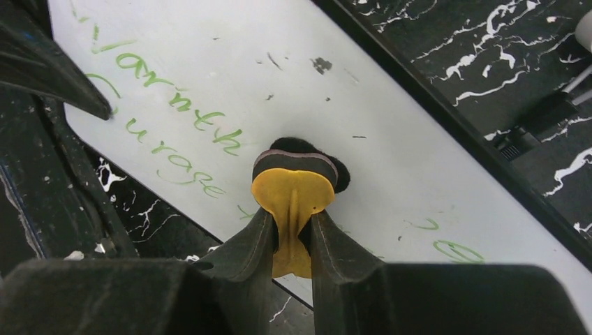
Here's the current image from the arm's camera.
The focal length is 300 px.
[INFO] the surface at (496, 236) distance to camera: 13.2 cm.
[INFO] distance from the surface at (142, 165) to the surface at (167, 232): 11.5 cm.
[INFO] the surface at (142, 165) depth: 21.1 cm.
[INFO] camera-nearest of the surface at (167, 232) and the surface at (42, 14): The surface at (42, 14).
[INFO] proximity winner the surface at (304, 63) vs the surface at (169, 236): The surface at (304, 63).
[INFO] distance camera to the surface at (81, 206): 32.0 cm.
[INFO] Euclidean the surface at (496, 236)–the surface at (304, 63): 11.2 cm.
